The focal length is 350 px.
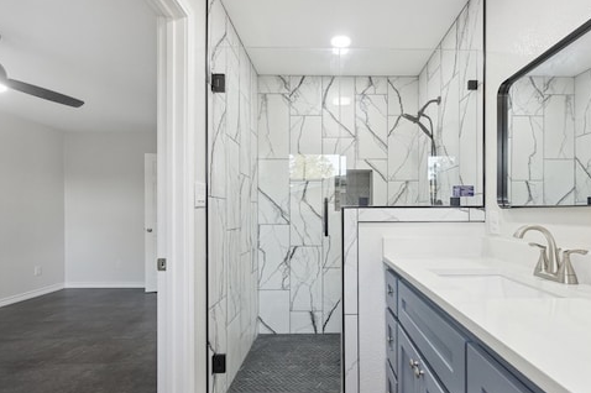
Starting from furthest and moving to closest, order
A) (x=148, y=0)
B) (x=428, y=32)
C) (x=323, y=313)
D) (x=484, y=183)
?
(x=323, y=313) → (x=428, y=32) → (x=484, y=183) → (x=148, y=0)

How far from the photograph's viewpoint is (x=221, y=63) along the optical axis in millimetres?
2207

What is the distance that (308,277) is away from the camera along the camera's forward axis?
303 cm

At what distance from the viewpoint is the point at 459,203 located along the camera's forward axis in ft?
6.44

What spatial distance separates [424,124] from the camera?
2694 mm

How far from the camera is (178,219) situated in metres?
1.60

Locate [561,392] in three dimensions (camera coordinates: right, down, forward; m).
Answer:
(0.37, 0.27, 0.44)

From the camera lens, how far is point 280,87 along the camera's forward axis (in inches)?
125

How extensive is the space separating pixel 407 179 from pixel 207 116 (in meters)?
1.62

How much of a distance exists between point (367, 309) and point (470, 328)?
1.07 meters

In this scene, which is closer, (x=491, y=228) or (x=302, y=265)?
(x=491, y=228)

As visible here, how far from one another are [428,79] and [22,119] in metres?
5.20

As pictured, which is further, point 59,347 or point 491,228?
point 59,347

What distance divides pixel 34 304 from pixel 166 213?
433 centimetres

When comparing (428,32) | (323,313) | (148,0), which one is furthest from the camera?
(323,313)

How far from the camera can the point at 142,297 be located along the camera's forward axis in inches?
199

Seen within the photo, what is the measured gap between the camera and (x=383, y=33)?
252 cm

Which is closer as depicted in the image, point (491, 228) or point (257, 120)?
point (491, 228)

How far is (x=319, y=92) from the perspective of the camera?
304 cm

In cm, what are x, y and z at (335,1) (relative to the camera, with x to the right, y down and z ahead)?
(25, -115, 217)

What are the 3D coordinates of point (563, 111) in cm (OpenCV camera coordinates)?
(101, -32, 126)

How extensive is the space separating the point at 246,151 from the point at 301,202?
63 cm

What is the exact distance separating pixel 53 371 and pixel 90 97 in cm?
286
